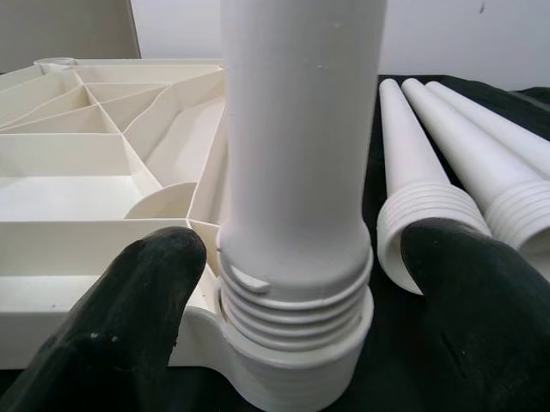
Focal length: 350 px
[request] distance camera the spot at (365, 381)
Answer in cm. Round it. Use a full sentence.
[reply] The spot at (365, 381) is at a depth of 13 cm.
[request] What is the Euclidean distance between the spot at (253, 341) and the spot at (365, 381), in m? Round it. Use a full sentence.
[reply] The spot at (365, 381) lies at a distance from the spot at (253, 341) of about 0.05 m.
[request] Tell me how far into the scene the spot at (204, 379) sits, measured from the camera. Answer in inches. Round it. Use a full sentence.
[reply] Along the camera's viewing axis, the spot at (204, 379) is 5 in out.
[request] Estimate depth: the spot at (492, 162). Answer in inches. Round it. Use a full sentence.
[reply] The spot at (492, 162) lies at roughly 8 in from the camera.
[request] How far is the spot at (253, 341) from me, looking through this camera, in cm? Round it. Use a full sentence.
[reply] In this image, the depth of the spot at (253, 341) is roughly 11 cm.
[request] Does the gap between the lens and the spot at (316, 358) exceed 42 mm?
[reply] Yes
